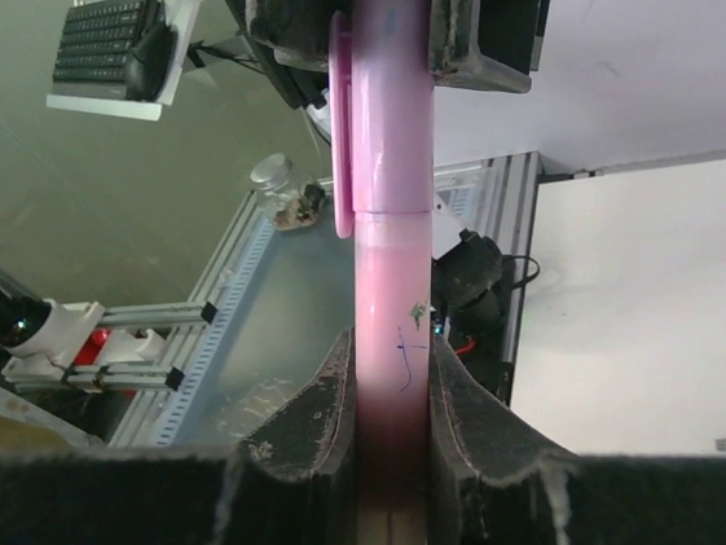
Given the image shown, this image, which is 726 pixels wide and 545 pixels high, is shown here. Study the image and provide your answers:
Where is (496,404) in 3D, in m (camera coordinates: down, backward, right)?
(0.022, -0.092, 0.023)

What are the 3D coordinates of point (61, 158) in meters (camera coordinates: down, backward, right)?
(-0.319, -1.616, -0.840)

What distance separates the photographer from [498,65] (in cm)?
12.9

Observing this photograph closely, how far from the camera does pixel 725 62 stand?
64.8 cm

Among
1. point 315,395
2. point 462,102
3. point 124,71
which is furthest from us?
point 462,102

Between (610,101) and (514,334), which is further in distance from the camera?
(610,101)

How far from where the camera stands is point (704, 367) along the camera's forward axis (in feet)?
1.721

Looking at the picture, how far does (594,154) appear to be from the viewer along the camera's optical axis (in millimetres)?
811

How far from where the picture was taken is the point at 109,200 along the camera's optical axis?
1701 mm

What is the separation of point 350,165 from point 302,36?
2.5 centimetres

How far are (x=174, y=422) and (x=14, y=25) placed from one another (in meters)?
1.032

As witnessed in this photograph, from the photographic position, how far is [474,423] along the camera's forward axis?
3.30 inches

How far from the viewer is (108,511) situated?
3.3cm

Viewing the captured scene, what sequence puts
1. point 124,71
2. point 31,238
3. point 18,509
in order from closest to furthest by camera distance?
point 18,509, point 124,71, point 31,238

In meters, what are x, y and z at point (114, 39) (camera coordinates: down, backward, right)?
(-0.331, -0.816, -0.351)

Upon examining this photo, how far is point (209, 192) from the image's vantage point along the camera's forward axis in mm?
1546

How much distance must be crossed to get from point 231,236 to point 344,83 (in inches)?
38.59

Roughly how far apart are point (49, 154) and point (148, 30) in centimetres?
105.8

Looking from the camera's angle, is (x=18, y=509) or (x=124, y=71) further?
(x=124, y=71)

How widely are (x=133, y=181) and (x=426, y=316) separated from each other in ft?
5.439

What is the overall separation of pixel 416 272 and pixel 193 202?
158.5cm

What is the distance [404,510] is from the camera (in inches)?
4.17
